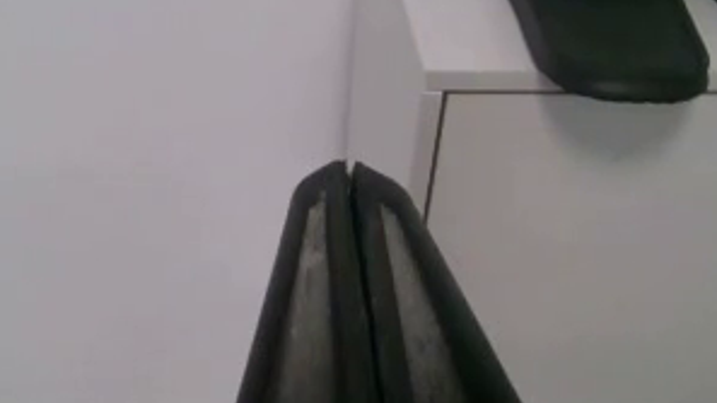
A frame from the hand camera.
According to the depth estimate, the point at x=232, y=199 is 0.581 m from the camera.
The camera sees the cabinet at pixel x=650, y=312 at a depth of 0.359 m.
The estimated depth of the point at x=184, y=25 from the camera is 0.495 m.
